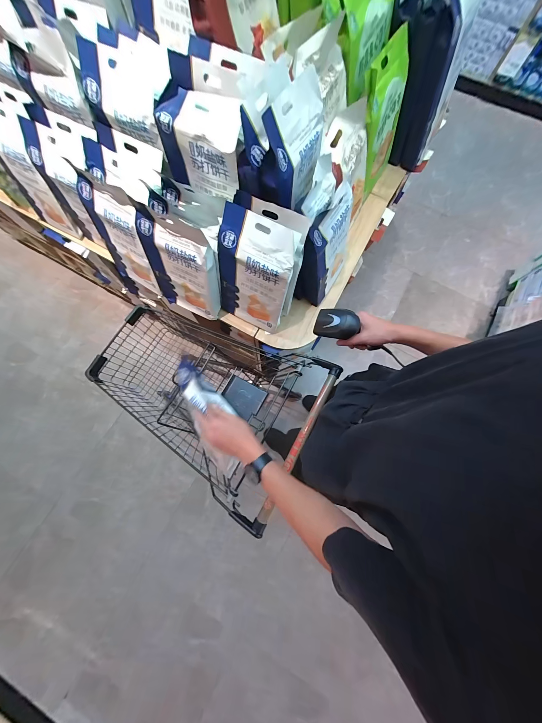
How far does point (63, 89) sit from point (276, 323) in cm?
80.4

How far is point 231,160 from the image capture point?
53.6 centimetres

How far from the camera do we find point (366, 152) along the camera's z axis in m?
0.835

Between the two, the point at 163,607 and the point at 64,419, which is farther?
the point at 64,419

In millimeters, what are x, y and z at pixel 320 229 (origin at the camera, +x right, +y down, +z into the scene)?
(135, -358, 651)

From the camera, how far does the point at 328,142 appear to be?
0.707 m

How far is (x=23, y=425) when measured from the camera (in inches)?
60.17

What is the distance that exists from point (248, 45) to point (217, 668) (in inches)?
90.99

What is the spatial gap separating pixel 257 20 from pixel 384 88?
1.380 feet

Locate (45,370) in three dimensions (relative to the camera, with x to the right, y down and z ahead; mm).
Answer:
(-1488, 61, 1582)

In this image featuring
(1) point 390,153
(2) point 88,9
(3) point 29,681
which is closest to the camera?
(2) point 88,9

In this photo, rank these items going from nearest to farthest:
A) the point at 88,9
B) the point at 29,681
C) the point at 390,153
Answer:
the point at 88,9
the point at 390,153
the point at 29,681

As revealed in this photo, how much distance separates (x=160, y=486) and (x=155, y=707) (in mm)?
982

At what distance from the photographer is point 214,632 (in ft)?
3.865

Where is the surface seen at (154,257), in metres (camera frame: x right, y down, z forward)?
(-0.346, -0.309, 0.712)

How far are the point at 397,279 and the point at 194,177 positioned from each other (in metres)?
1.575

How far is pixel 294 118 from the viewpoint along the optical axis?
0.517m

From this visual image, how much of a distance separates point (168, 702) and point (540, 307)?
2.817 metres

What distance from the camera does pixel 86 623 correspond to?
1.262m

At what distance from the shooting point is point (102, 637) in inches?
49.06

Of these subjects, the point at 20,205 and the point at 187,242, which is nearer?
the point at 187,242

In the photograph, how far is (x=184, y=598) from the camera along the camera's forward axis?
121.5 centimetres

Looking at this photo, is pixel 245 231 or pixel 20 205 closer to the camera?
pixel 245 231
